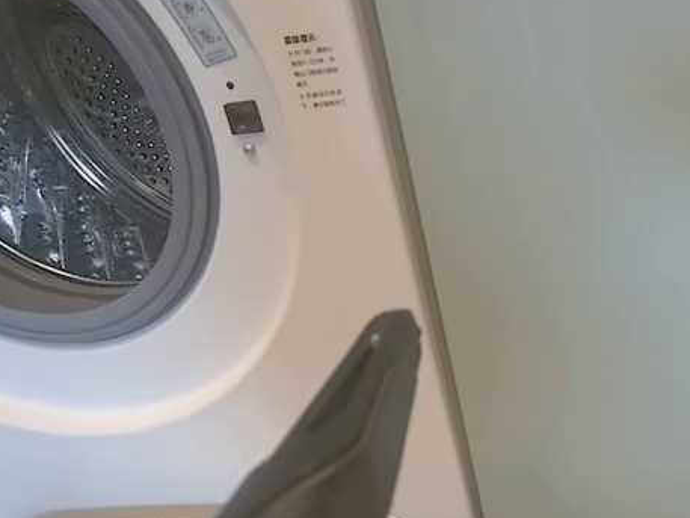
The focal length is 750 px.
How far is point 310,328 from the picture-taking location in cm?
59.7

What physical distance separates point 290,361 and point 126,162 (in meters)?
0.20

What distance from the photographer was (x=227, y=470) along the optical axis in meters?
0.70

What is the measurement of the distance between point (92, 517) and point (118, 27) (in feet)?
1.53

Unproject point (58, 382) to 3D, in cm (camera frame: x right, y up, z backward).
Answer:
(-23.6, -10.5, -73.2)

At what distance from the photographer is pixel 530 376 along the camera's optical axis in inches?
22.02

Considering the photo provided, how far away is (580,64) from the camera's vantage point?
437 millimetres

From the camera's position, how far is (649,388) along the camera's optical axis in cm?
53.3

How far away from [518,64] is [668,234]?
0.15 m

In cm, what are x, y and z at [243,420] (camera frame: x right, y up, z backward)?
(-7.8, -13.2, -66.4)

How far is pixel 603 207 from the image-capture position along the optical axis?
47.6cm

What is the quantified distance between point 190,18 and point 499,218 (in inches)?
9.38

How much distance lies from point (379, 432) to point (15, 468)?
2.501 ft

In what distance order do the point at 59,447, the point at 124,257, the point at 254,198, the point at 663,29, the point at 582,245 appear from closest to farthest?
1. the point at 663,29
2. the point at 582,245
3. the point at 254,198
4. the point at 124,257
5. the point at 59,447

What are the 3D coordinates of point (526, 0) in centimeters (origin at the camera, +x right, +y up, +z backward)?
(10.5, 15.6, -43.1)

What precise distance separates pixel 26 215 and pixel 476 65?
0.41 meters

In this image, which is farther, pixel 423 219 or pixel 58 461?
pixel 58 461

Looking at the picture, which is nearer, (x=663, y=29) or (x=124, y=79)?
(x=663, y=29)

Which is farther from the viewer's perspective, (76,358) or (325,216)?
(76,358)

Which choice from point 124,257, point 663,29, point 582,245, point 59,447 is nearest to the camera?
point 663,29

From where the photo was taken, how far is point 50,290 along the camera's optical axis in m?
0.71

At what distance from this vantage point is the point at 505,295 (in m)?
0.53

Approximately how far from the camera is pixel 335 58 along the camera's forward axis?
0.48 m
